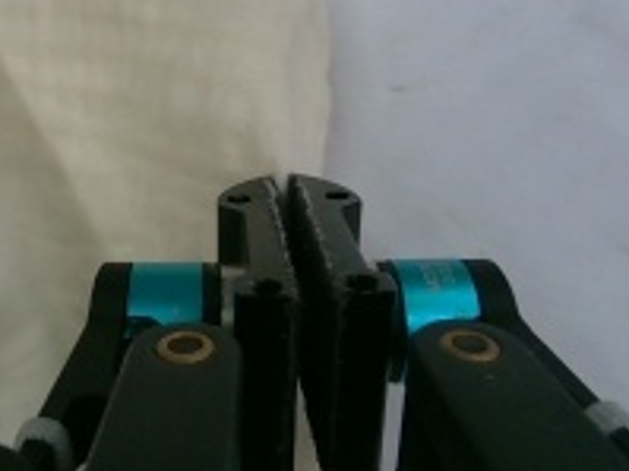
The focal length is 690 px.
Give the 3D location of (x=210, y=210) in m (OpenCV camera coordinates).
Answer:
(-0.017, -0.004, 0.112)

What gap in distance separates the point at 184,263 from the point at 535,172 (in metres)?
0.08

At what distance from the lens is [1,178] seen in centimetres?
12.1

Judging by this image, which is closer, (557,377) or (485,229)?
(557,377)

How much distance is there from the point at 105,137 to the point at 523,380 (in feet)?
0.28

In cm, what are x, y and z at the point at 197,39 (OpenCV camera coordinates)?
(-2.2, -3.7, 12.6)

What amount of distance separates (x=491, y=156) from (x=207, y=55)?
0.185ft

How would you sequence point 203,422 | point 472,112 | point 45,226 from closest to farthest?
point 203,422 → point 45,226 → point 472,112

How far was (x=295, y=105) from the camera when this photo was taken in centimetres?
12.0

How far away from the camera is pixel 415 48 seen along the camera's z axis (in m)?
0.14

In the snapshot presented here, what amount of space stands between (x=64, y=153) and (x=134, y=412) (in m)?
0.08

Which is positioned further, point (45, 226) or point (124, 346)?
point (45, 226)

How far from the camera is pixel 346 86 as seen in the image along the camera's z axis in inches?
5.39

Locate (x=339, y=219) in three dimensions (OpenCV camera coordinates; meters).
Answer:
(0.003, -0.002, 0.091)

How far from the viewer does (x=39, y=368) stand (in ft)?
0.34

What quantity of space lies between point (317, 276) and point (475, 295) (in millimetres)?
18

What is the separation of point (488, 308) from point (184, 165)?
57mm

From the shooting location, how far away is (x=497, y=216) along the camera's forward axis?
13.1 centimetres

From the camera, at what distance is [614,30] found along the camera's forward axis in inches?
5.73

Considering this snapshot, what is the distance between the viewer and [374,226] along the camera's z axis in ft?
0.42

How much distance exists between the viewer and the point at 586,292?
127 mm

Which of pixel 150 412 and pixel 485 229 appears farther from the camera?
pixel 485 229

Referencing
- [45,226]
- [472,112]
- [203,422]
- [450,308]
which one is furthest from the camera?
[472,112]
